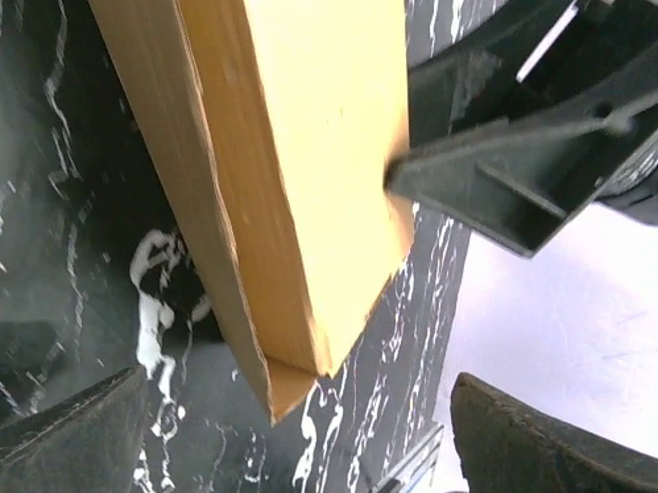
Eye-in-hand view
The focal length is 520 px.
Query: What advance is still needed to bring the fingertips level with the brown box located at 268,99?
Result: 1.4 inches.
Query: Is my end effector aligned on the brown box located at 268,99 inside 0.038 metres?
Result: Nope.
